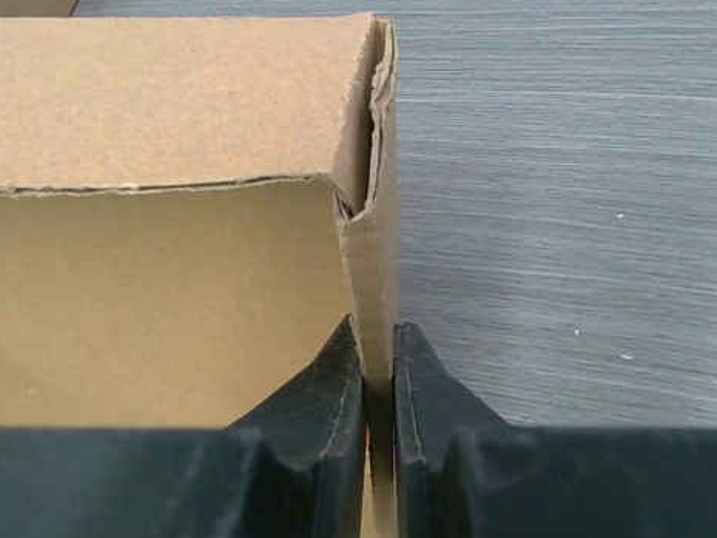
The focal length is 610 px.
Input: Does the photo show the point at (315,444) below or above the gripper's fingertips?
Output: Below
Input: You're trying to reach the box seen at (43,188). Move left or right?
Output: Left
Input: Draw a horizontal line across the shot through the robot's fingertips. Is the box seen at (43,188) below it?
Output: No
